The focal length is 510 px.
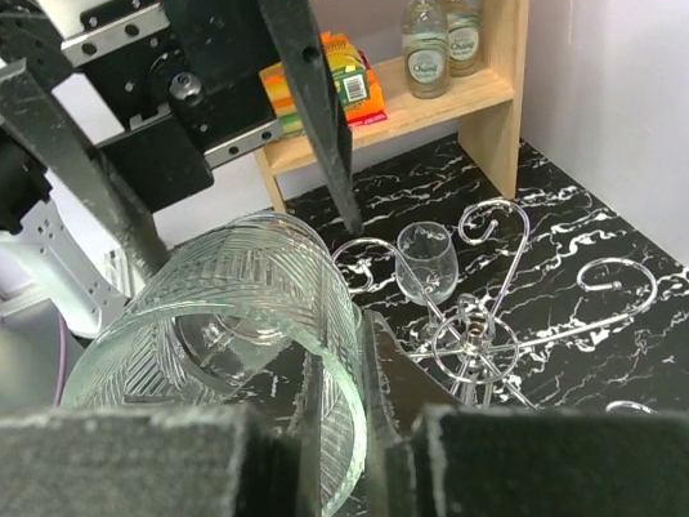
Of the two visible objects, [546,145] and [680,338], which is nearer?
[680,338]

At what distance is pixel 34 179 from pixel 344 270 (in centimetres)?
46.7

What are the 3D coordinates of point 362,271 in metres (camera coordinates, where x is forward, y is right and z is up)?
(0.834, 0.030, -0.021)

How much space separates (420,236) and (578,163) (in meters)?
0.414

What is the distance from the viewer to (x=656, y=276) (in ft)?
2.365

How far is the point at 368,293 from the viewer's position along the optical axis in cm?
80.2

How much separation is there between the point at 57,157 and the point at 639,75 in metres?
0.707

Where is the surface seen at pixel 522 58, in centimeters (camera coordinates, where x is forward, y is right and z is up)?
(69.7, 24.9, 28.0)

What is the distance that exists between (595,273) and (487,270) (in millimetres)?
158

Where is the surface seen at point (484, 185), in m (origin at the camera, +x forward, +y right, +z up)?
(0.922, 0.258, 0.135)

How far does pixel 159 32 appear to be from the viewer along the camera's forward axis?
0.751 feet

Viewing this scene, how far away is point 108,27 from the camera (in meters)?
0.215

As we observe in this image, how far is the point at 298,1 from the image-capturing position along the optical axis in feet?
0.691

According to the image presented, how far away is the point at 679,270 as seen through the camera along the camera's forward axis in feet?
2.368

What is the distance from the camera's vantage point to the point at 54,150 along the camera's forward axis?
21.6cm

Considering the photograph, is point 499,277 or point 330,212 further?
point 330,212

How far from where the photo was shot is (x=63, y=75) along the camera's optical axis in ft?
1.037

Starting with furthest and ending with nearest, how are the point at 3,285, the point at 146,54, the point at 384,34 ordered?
the point at 3,285 → the point at 384,34 → the point at 146,54

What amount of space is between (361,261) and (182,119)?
60.8 cm

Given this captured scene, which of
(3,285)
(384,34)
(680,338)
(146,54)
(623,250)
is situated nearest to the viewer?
(146,54)

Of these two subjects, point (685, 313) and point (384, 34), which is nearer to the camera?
point (685, 313)

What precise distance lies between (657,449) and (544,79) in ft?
3.056

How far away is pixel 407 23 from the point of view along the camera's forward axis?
2.278 feet
